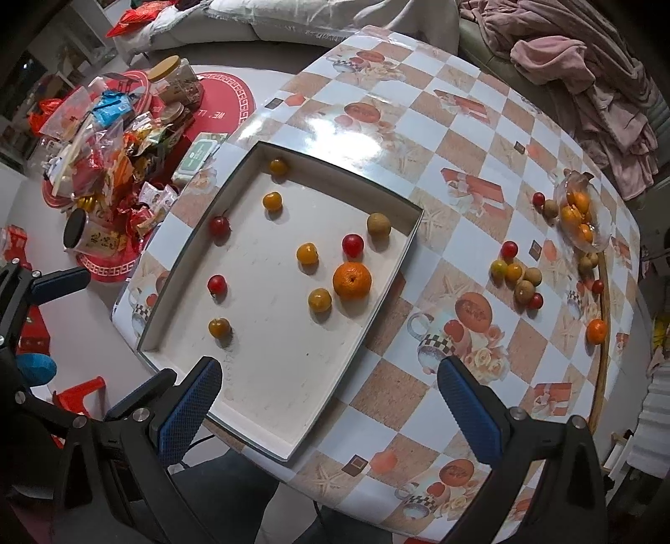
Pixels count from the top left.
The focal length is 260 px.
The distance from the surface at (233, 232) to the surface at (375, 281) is seven inches.
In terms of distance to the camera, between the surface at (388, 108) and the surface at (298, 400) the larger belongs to the surface at (388, 108).
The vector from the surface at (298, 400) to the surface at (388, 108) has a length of sixteen inches.
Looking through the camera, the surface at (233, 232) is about eleven inches away.
